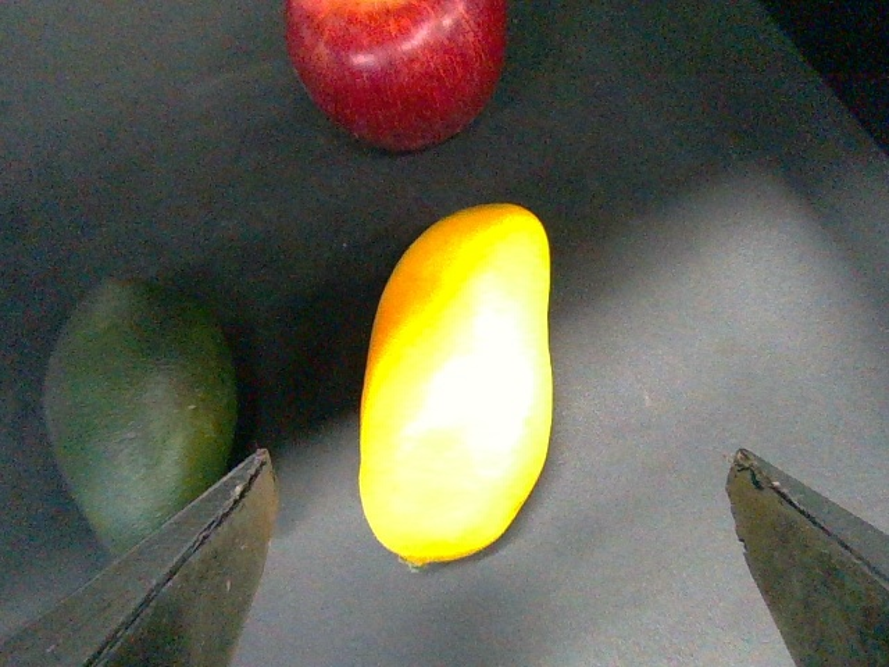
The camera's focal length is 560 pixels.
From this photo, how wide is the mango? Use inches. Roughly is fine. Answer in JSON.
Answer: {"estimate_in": 2}
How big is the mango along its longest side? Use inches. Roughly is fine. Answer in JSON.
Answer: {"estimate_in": 4}
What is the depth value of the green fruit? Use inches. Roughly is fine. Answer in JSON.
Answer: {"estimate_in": 7}
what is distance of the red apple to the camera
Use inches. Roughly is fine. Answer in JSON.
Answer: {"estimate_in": 7}
